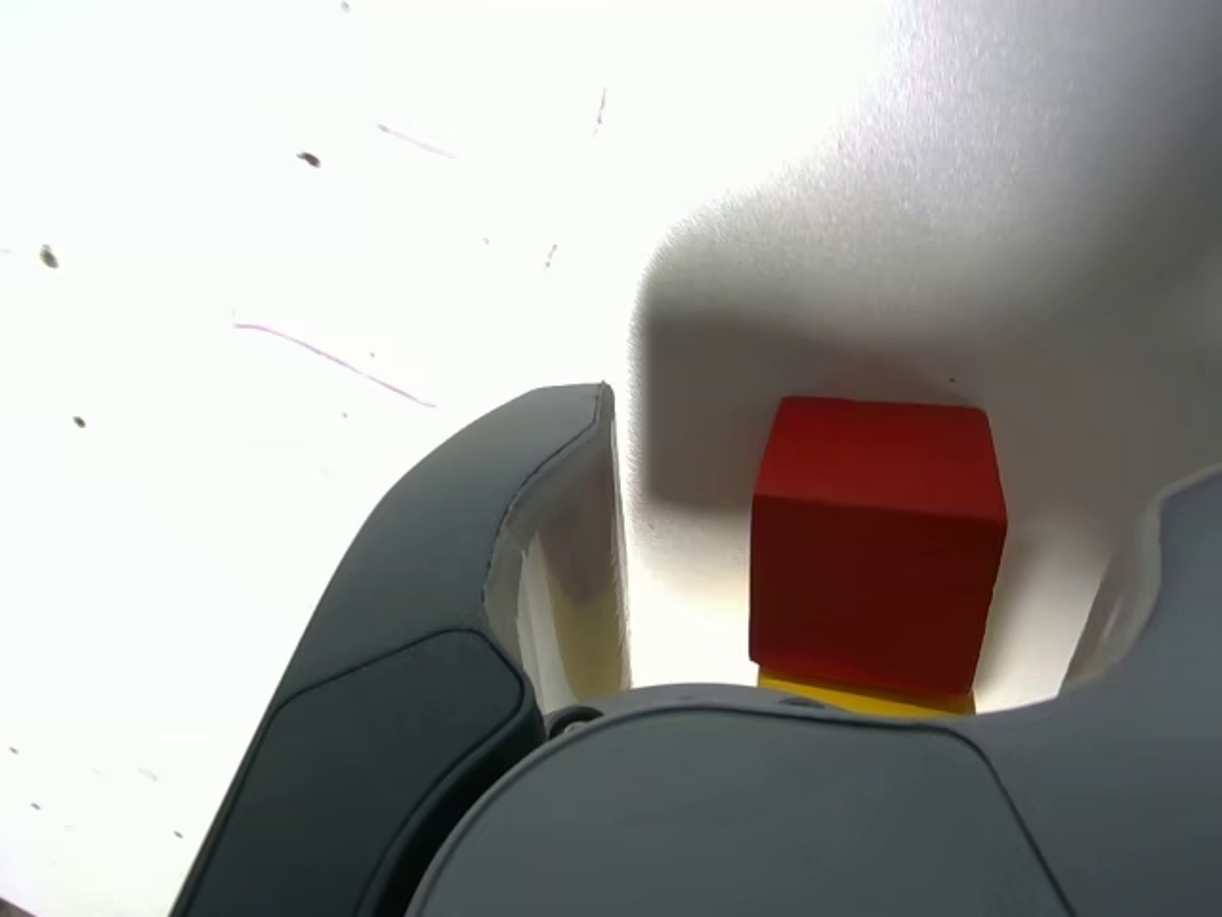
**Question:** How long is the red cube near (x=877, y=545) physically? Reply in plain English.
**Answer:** Probably 57 mm.

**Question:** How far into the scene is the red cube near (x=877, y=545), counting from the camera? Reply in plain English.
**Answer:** Close to 124 mm.

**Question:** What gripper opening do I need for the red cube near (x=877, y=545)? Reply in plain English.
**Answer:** It's about 40 mm across.

